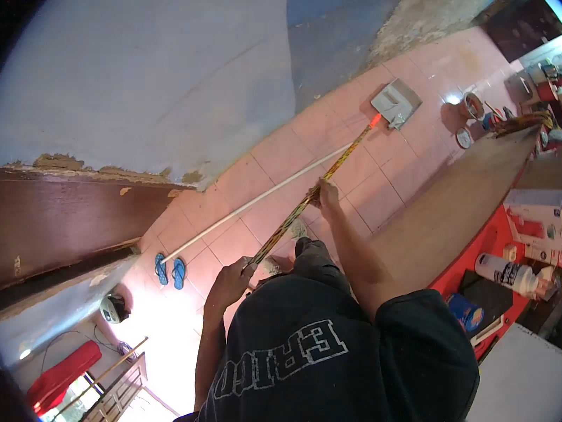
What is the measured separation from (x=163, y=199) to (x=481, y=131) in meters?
2.539

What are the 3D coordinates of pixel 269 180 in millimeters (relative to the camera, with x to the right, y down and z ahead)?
(-68, -181, 1297)

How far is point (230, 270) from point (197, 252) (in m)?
1.022

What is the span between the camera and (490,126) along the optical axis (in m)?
1.014

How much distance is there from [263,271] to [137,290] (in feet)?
3.528

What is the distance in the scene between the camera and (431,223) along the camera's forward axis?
84.7 centimetres

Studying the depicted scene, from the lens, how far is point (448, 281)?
1.603 feet

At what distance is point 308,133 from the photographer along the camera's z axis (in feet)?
4.123

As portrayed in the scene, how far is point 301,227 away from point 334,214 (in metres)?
0.755

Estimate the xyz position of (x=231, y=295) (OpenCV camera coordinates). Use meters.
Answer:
(-0.103, 0.172, 0.413)

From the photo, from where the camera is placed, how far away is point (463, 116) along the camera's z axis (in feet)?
3.817

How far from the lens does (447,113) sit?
115.3cm

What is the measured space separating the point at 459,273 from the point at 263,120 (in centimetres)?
109.3

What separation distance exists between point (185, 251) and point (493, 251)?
167.0 cm

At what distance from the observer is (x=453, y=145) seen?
3.964 feet

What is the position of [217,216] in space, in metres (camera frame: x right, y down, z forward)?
(-0.409, 0.032, 1.347)

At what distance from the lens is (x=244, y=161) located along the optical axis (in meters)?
1.302

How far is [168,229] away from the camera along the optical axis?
4.434 ft
